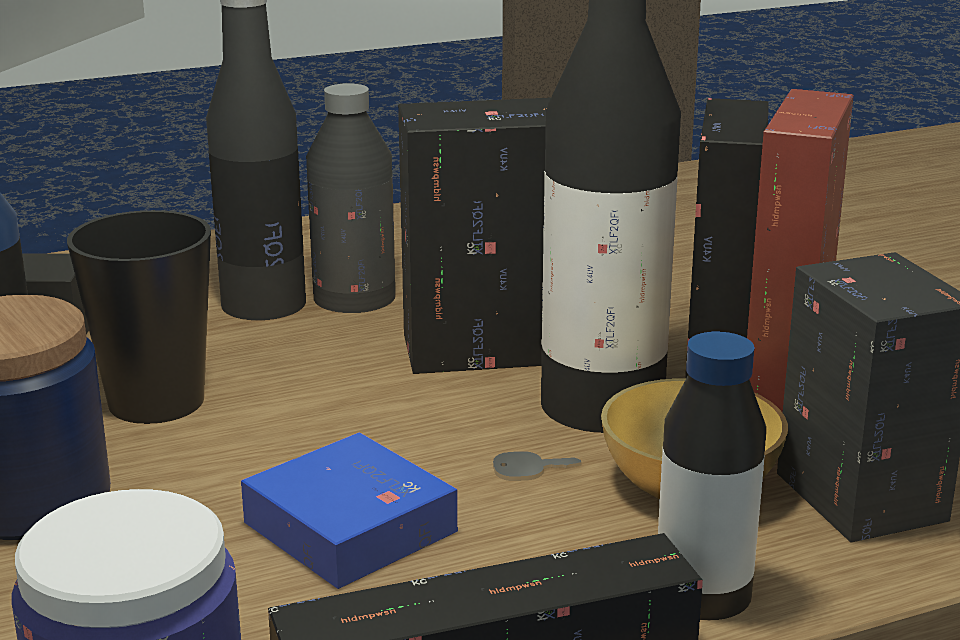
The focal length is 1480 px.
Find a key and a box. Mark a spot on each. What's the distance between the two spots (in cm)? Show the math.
Key: at (527, 465), depth ≈ 83.6 cm
Box: at (726, 215), depth ≈ 85.5 cm
Gap in the image plane ≈ 18.4 cm
Depth gap = 85.5 - 83.6 = 1.9 cm
Distance = sqrt(gap in the image plane^2 + depth gap^2) = sqrt(18.4^2 + 1.9^2) = 18.5 cm
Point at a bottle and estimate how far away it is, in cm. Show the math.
Position in the image: (715, 471)
Opposite edges: (703, 619), (721, 332)
Size in the image = sqrt((721 - 703)^2 + (619 - 332)^2) = 288 px
Real size ≈ 14.0 cm
Depth = focal length * real size / size in the image = 1480 * 14.0 / 288 = 71.9 cm
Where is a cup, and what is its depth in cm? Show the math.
Position in the image: (146, 309)
Opposite edges: (139, 211), (139, 423)
Size in the image = 423 - 211 = 212 px
Real size ≈ 13.0 cm
Depth = focal length * real size / size in the image = 1480 * 13.0 / 212 = 90.8 cm
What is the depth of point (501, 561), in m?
0.75
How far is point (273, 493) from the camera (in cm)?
76.2
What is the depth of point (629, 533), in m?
0.78
